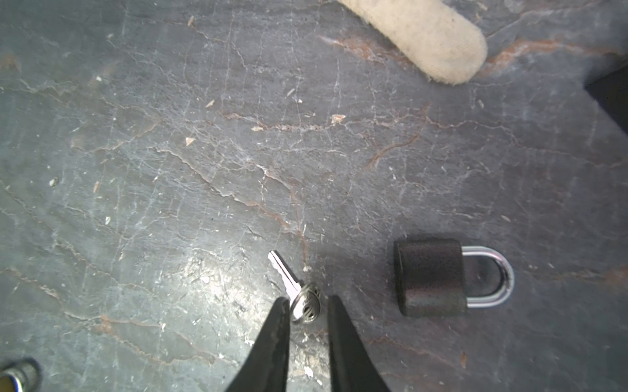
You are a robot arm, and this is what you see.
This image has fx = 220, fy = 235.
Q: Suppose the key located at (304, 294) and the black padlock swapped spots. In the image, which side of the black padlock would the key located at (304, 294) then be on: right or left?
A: right
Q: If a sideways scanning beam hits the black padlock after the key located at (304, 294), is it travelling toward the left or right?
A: right
